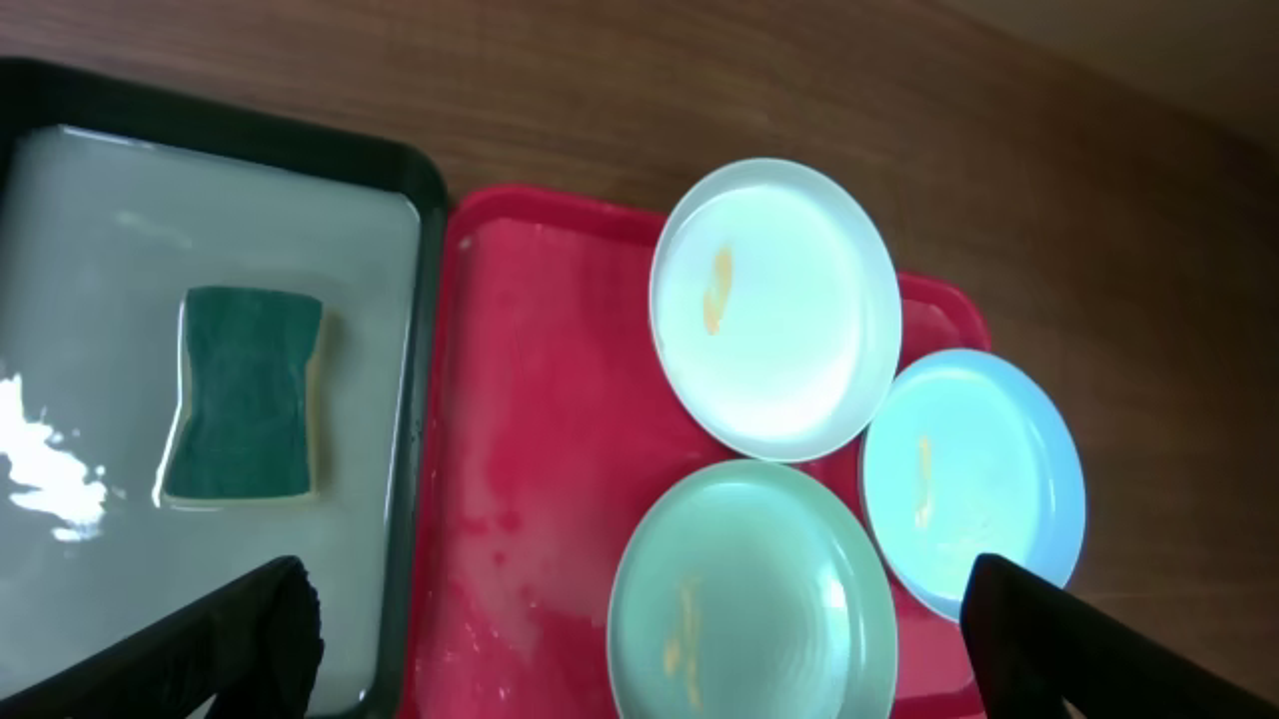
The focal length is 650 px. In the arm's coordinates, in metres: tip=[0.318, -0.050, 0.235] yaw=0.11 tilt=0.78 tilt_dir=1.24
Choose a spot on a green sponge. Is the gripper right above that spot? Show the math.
Green sponge: at (242, 460)
Where the gripper would land: (436, 535)
Gap right in the picture ≈ -0.084 m
Gap up in the picture ≈ 0.031 m
Picture right, in the arm's axes = (cos(yaw), sin(yaw)) = (cos(0.11), sin(0.11)) = (0.994, 0.110)
Picture up, in the arm's axes = (-sin(yaw), cos(yaw)) = (-0.110, 0.994)
Move = gap right × picture right + gap up × picture up = -0.084 × (0.994, 0.110) + 0.031 × (-0.110, 0.994) = (-0.087, 0.022) m
Goal = tip + move = (0.318, -0.050) + (-0.087, 0.022) = (0.231, -0.028) m
Length of the move = √((-0.087)² + 0.022²) = 0.090 m
Lined up (within 0.02 m)? 0.090 ≥ 0.02, so no
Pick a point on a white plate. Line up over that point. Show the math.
White plate: at (774, 298)
Where the gripper would land: (436, 535)
Gap right in the picture ≈ 0.199 m
Gap up in the picture ≈ 0.150 m
Picture right, in the arm's axes = (cos(yaw), sin(yaw)) = (cos(0.11), sin(0.11)) = (0.994, 0.110)
Picture up, in the arm's axes = (-sin(yaw), cos(yaw)) = (-0.110, 0.994)
Move = gap right × picture right + gap up × picture up = 0.199 × (0.994, 0.110) + 0.150 × (-0.110, 0.994) = (0.181, 0.171) m
Goal = tip + move = (0.318, -0.050) + (0.181, 0.171) = (0.499, 0.121) m
Length of the move = √(0.181² + 0.171²) = 0.249 m
Lined up already (within 0.02 m)? 0.249 ≥ 0.02, so no
